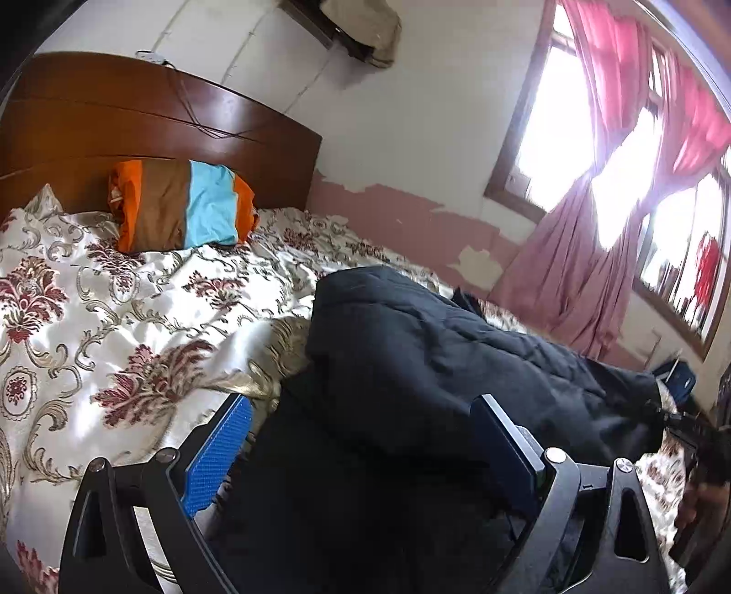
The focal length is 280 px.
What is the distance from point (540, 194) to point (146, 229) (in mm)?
1457

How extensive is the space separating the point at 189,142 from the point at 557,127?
5.074ft

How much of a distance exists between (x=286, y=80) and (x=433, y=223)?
0.939m

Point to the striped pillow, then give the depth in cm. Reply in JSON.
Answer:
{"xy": [182, 206], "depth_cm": 56.8}

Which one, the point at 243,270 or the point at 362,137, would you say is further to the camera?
the point at 362,137

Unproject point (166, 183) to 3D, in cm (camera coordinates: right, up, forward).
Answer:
(-48.3, 33.5, 52.1)

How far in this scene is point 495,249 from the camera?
3.659ft

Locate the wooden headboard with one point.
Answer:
(137, 132)

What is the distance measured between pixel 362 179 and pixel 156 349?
124.7cm

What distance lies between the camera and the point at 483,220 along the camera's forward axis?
1.111 metres

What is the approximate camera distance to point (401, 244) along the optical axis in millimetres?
1277

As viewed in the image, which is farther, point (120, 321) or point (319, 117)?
point (319, 117)

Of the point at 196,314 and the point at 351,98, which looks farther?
the point at 351,98

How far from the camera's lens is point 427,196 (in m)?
1.178

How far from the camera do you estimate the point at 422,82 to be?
102.0 cm

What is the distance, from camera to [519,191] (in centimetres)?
103.8

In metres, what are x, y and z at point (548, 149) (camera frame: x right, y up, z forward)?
(0.888, 0.800, 0.935)

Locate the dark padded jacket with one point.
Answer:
[433, 365]

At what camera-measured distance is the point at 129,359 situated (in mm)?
247

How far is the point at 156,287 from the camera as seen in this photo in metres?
0.397

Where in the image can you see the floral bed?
(114,320)
